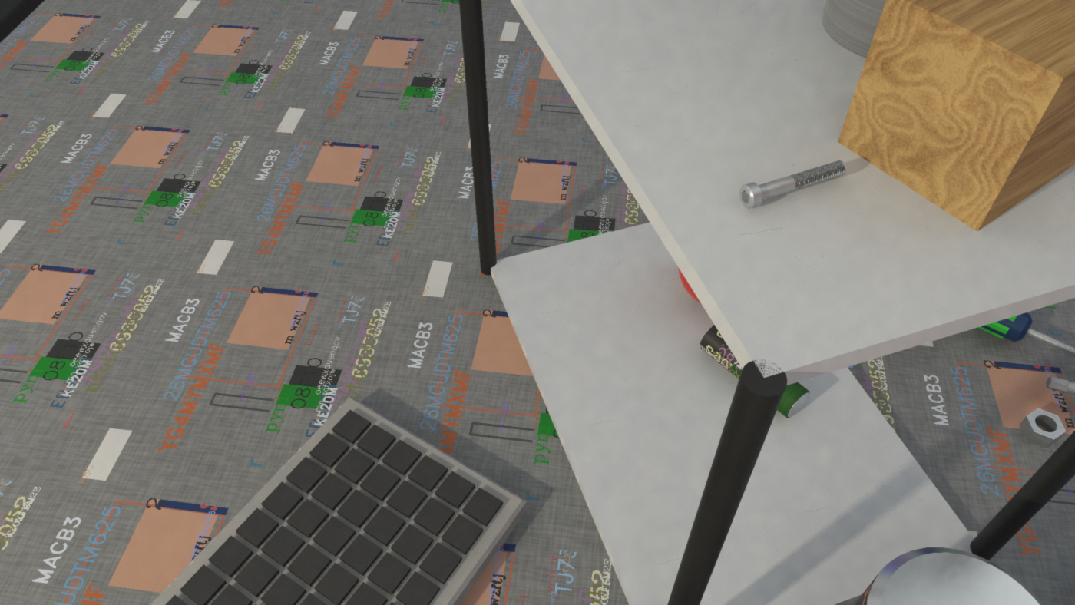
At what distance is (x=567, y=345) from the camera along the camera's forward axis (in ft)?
1.736

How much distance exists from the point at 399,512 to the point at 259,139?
38.2cm

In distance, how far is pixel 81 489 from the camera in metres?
0.470

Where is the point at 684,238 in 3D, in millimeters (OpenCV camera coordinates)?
(45, -19, 246)

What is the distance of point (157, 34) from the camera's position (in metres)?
0.791

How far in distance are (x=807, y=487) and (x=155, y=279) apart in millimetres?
458

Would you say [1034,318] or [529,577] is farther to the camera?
[1034,318]

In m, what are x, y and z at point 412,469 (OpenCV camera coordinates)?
(-0.071, 0.095, 0.462)

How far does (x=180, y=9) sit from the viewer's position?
82.2 centimetres

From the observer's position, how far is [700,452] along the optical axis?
0.476m

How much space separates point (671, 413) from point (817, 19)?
0.814 ft

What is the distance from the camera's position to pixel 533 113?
70.6cm

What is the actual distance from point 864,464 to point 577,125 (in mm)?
367

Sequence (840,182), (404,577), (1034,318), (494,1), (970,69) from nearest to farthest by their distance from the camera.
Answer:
(970,69), (840,182), (404,577), (1034,318), (494,1)

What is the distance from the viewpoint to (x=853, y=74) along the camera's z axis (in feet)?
0.995

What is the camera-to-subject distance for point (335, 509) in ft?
1.464

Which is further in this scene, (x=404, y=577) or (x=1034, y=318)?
(x=1034, y=318)

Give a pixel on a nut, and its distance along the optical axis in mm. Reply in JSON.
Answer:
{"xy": [1044, 421], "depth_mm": 493}
